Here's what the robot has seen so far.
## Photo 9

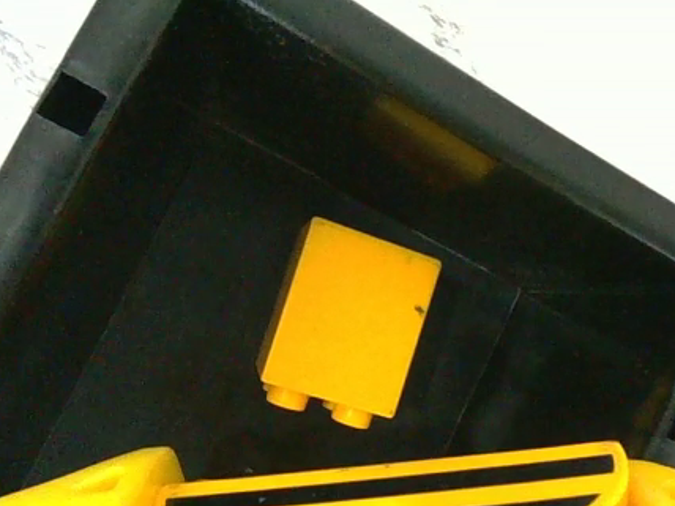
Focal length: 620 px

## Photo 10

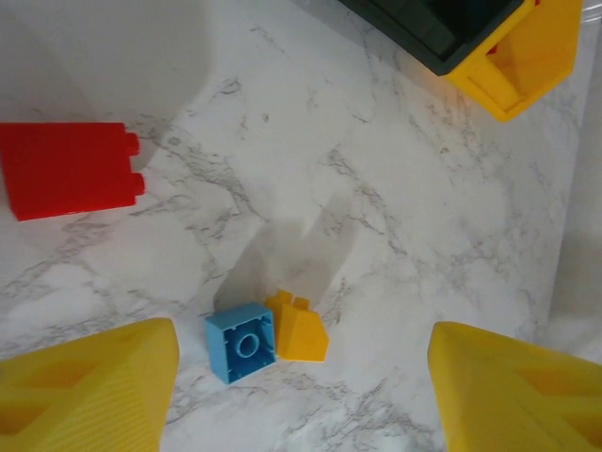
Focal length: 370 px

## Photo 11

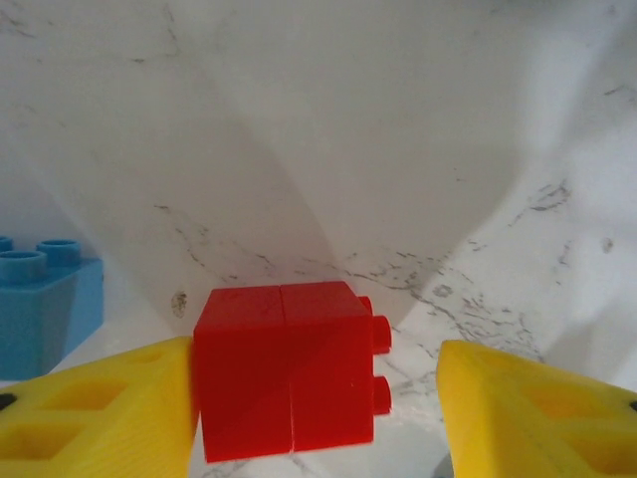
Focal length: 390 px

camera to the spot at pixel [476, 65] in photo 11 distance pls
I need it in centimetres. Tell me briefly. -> That's 11.1 centimeters.
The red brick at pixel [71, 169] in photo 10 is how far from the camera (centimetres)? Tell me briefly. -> It's about 12.7 centimeters away.
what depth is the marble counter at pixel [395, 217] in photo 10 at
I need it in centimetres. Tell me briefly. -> Around 30.4 centimeters.
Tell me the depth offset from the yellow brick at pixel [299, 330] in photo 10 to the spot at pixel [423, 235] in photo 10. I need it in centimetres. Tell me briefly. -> 13.0 centimeters behind.
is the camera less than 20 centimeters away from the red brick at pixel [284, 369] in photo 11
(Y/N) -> Y
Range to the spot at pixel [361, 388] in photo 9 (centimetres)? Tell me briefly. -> 13.8 centimeters.
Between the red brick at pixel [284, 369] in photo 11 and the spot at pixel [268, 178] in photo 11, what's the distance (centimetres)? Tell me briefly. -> Best guess: 5.2 centimeters.
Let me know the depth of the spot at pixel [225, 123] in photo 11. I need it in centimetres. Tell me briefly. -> I'd say 10.5 centimeters.
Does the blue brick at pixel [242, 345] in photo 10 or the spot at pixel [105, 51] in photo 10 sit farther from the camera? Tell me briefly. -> The blue brick at pixel [242, 345] in photo 10.
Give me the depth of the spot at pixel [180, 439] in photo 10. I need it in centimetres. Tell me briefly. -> It's about 19.9 centimeters away.
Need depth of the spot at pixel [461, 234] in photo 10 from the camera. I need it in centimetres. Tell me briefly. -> The depth is 38.0 centimeters.
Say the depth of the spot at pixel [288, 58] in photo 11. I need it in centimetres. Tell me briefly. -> Around 10.4 centimeters.
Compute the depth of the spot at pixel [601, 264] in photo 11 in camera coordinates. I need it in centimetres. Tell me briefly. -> About 12.6 centimeters.
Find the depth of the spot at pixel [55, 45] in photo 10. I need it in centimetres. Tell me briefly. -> About 14.6 centimeters.
